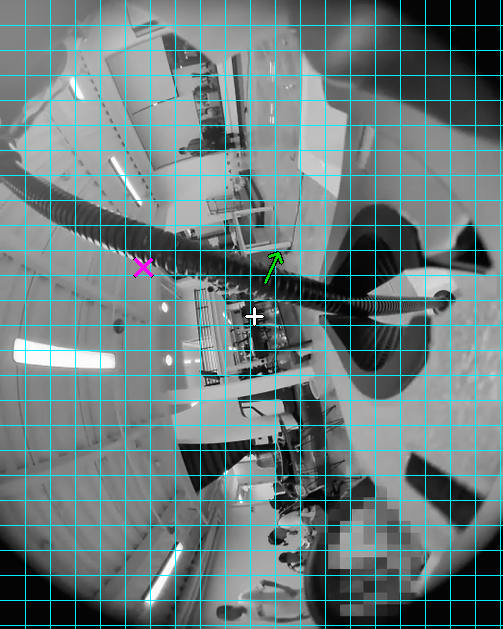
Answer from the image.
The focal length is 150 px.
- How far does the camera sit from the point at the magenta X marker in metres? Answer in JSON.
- {"estimate_m": 2.84}
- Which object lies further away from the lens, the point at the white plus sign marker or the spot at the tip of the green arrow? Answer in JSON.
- {"estimate": "spot at the tip of the green arrow"}
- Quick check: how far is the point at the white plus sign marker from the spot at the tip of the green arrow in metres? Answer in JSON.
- {"estimate_m": 1.43}
